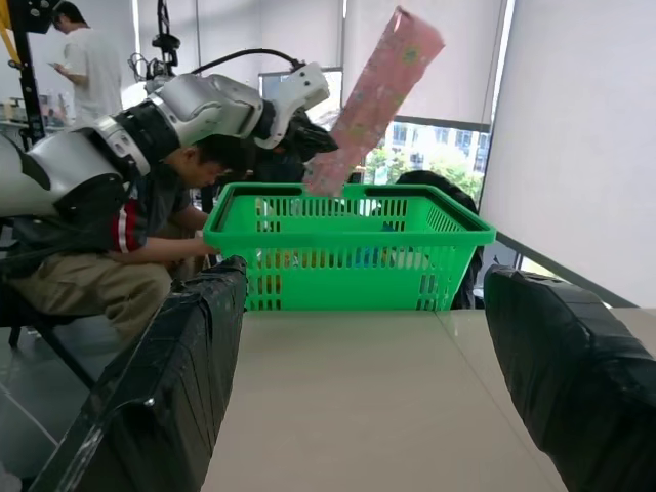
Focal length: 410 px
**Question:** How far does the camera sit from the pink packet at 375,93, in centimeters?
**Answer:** 48.2 cm

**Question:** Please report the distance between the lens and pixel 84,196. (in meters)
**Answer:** 0.343 m

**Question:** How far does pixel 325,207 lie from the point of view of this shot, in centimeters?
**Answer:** 80.9 cm

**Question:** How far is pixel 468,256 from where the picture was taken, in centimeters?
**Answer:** 57.9 cm

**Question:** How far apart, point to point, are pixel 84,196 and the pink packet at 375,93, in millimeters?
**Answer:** 331 mm

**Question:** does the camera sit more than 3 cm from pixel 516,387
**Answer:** Yes

